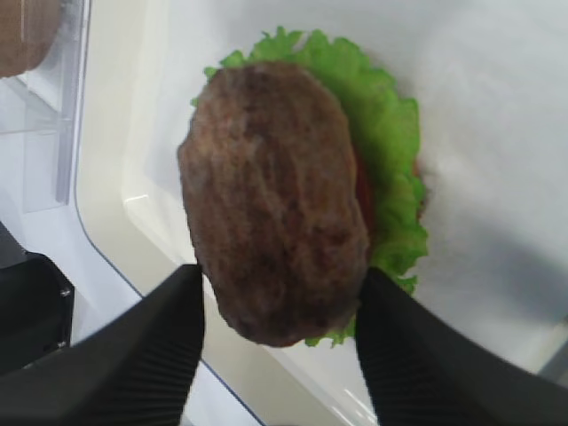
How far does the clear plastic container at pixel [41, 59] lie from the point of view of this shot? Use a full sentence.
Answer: The estimated depth of the clear plastic container at pixel [41, 59] from the camera is 271 millimeters.
